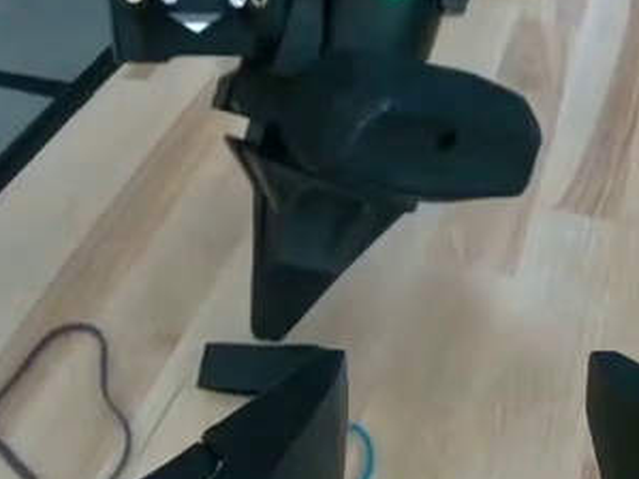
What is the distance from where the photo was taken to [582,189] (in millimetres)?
343

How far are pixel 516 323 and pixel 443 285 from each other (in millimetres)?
38

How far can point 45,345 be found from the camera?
0.323 metres

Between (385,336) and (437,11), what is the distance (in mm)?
135

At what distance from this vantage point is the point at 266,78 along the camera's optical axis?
242 mm

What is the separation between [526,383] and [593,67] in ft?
0.744

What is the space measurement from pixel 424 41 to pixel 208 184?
0.564 feet

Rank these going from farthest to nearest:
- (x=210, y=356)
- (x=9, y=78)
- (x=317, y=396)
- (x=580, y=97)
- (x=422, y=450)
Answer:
(x=9, y=78) > (x=580, y=97) > (x=210, y=356) > (x=422, y=450) > (x=317, y=396)

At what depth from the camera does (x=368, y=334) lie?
0.994ft

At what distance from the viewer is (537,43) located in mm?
433

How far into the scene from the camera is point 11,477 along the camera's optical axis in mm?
282

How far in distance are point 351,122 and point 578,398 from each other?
16.4 centimetres

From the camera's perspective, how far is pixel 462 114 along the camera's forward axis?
17.6cm

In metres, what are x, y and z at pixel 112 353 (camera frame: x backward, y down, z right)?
(-0.315, 0.050, -0.088)

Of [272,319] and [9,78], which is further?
[9,78]

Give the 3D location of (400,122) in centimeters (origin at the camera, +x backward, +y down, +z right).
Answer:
(-17.2, -2.8, 2.0)

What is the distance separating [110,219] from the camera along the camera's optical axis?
0.373m

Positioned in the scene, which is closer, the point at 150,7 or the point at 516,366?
the point at 150,7

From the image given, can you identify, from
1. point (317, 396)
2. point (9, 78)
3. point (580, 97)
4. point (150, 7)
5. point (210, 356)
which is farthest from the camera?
point (9, 78)

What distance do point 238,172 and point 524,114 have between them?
8.76 inches

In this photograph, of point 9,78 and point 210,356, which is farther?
point 9,78

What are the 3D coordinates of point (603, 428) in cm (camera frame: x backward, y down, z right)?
(-9.4, 2.7, 4.0)

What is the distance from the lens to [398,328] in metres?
0.303
